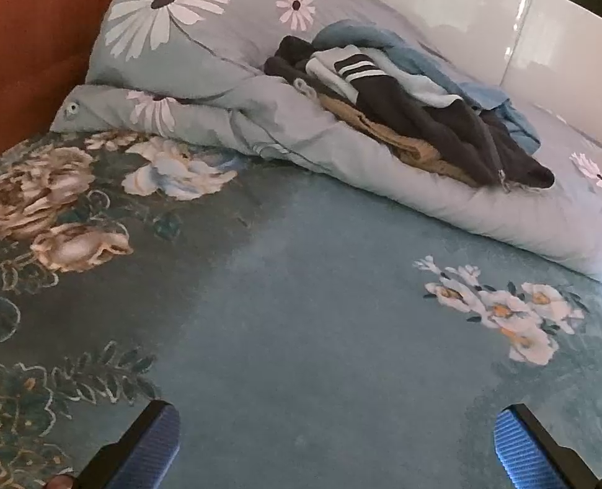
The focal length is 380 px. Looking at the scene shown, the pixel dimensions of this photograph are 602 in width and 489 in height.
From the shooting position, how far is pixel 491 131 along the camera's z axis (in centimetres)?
51.3

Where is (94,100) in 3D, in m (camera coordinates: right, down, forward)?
(-0.352, -0.254, 0.553)

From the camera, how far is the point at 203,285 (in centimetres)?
35.4

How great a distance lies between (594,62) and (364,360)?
5.662 feet

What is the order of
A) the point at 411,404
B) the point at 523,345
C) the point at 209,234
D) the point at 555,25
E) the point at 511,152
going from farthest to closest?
1. the point at 555,25
2. the point at 511,152
3. the point at 209,234
4. the point at 523,345
5. the point at 411,404

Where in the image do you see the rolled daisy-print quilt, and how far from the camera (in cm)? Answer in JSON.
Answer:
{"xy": [229, 42], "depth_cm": 55.0}

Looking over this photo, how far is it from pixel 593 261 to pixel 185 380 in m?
0.54

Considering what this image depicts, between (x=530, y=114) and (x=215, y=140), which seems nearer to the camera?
(x=215, y=140)

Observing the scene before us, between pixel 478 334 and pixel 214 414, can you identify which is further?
pixel 478 334

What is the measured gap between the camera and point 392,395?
28.4cm

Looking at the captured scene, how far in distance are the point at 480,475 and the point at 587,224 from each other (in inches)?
17.76

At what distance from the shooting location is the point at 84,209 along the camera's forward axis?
42.2 centimetres

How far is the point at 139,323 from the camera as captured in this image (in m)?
0.31

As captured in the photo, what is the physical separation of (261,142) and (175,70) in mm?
201

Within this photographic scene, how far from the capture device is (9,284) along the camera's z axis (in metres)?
0.32

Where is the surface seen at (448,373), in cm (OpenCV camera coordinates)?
(13.0, 11.2, 30.6)

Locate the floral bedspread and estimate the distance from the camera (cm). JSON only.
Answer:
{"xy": [328, 327], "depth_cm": 33.4}

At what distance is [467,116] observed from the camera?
1.640 ft

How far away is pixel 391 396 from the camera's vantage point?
11.15 inches
